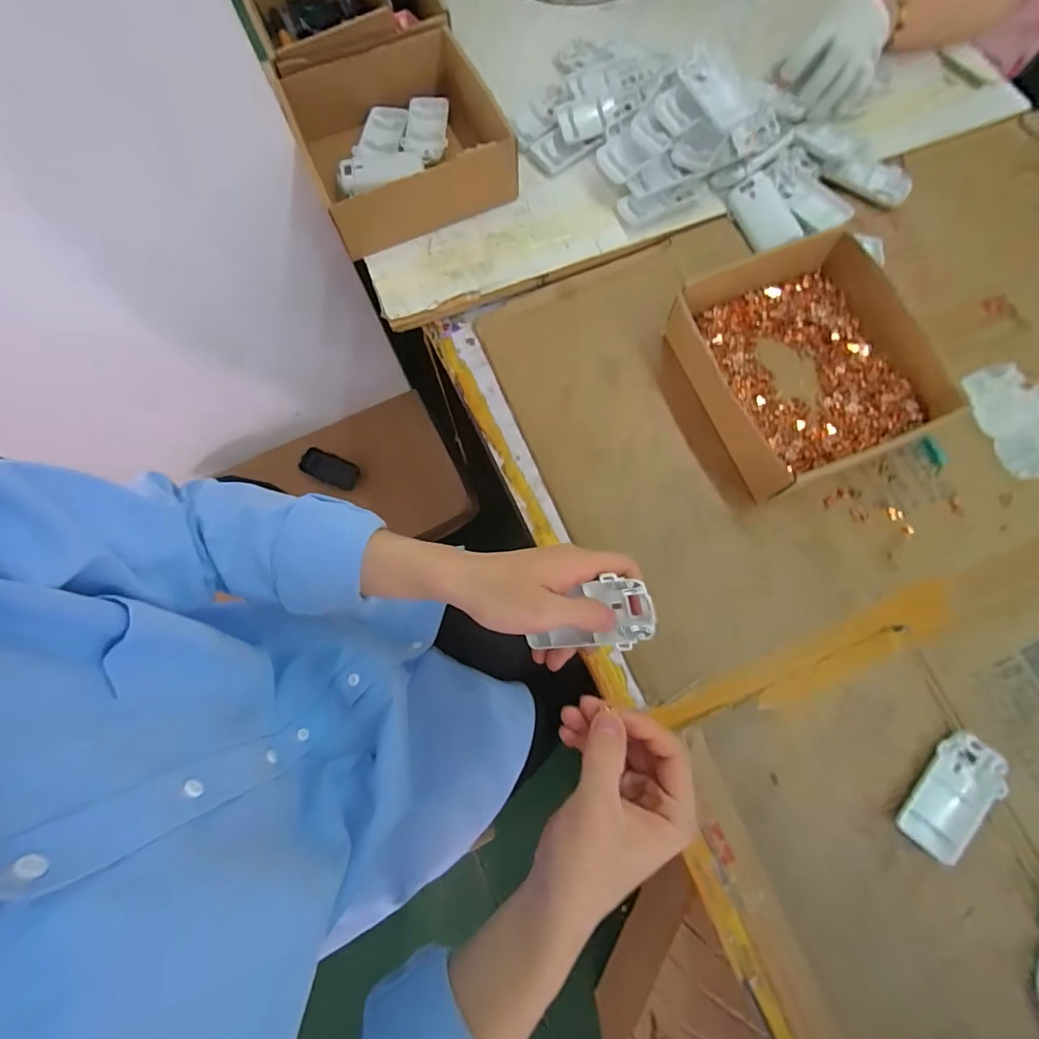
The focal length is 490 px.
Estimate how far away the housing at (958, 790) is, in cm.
39.0
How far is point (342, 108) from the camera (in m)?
0.512
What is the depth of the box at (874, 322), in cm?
46.6
